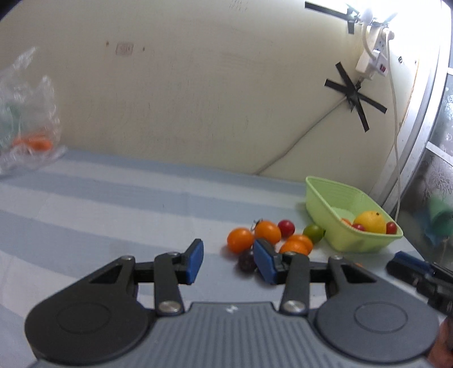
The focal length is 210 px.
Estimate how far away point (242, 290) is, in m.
0.20
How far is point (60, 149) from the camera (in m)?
0.31
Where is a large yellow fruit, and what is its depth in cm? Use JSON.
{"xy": [370, 222], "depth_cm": 29.5}
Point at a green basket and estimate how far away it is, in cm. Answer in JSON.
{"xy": [320, 198], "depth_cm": 31.3}
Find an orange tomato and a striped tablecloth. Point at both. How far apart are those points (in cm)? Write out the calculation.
Orange tomato: at (239, 240), depth ≈ 23.2 cm
Striped tablecloth: at (113, 204), depth ≈ 25.6 cm
Gap in the image plane ≈ 17.5 cm
Depth gap = 25.6 - 23.2 = 2.4 cm
Total distance = √(gap in the image plane² + depth gap²) = √(17.5² + 2.4²) = 17.7 cm
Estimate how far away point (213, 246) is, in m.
0.24
